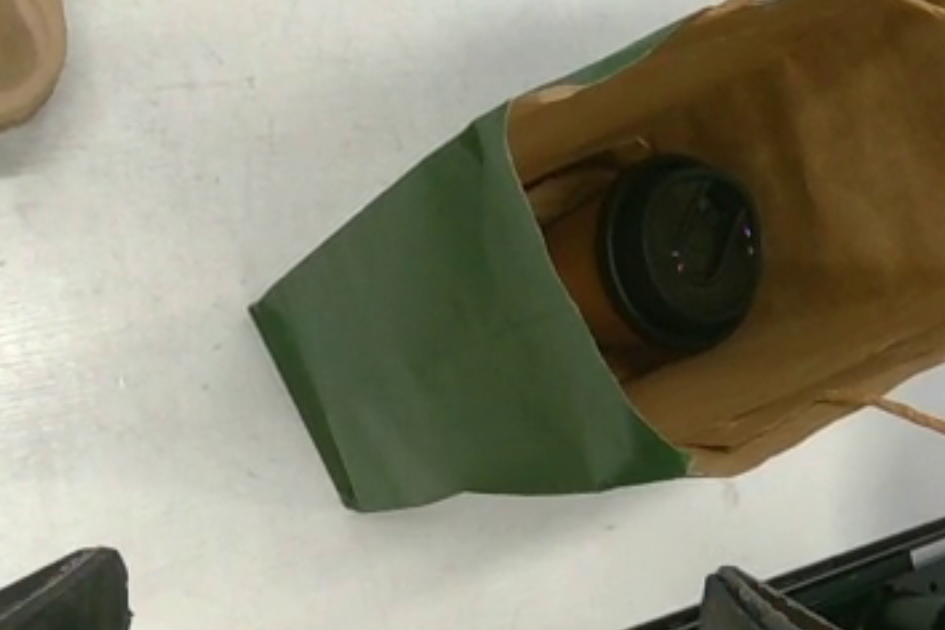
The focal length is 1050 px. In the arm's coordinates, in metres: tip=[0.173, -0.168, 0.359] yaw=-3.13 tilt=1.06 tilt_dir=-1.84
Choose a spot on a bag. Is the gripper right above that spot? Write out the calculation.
Bag: pixel (919, 156)
Where the gripper would land: (86, 572)
Offset right in the image ≈ 0.272 m
Offset up in the image ≈ 0.163 m
Image right, in the arm's axes = (cos(yaw), sin(yaw)) = (cos(-3.13), sin(-3.13)) = (-1.000, -0.012)
Image up, in the arm's axes = (-sin(yaw), cos(yaw)) = (0.012, -1.000)
Move = offset right × image right + offset up × image up = 0.272 × (-1.000, -0.012) + 0.163 × (0.012, -1.000) = (-0.270, -0.166) m
Target = tip + move = (0.173, -0.168) + (-0.270, -0.166) = (-0.097, -0.334) m
Length of the move = √((-0.270)² + (-0.166)²) = 0.317 m
Lined up (within 0.02 m)? 0.317 ≥ 0.02, so no
